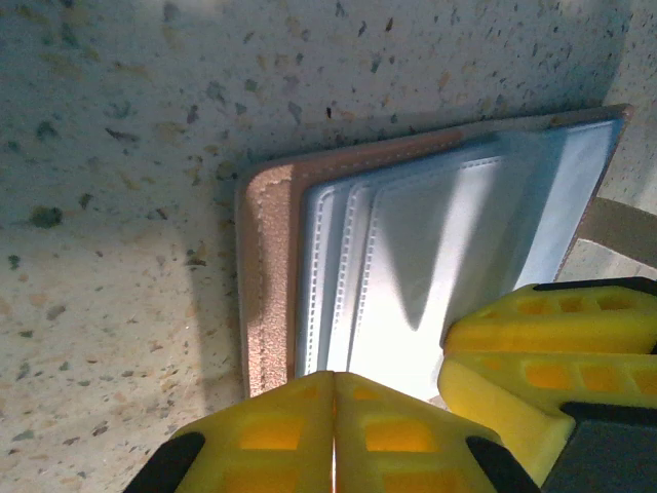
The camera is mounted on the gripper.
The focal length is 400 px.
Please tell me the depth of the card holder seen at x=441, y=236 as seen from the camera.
10.4 centimeters
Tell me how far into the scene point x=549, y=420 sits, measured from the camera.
9.0 centimeters
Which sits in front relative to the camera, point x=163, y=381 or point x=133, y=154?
point x=133, y=154
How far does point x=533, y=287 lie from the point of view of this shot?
14.4 centimeters
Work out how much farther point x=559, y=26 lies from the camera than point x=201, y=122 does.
4.5 centimeters
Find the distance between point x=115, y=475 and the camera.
8.7 centimeters
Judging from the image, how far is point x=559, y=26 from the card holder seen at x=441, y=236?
6.6 centimeters
